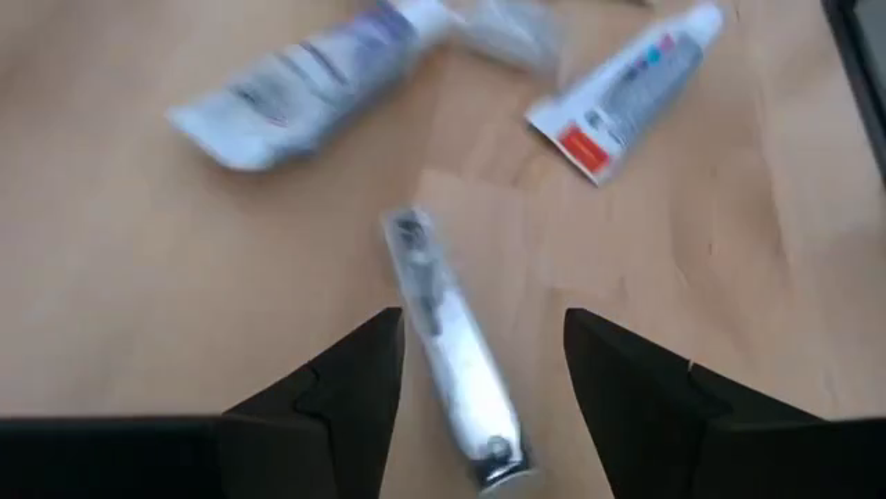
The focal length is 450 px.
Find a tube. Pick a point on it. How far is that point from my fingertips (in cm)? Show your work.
Where the fingertips would meet: pixel (488, 332), depth ≈ 11.0 cm
Tube: pixel (263, 122), depth ≈ 13.2 cm
Ahead = object depth − fingertip depth = 13.2 − 11.0 = 2.2 cm
Right of the fingertips ≈ -6.4 cm
Down from the fingertips ≈ -5.8 cm
Total distance = √(ahead² + right² + down²) = √(2.2² + (-6.4)² + (-5.8)²) = 8.9 cm
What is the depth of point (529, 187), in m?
0.158
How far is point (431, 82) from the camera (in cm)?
17.0
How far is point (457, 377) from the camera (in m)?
0.119
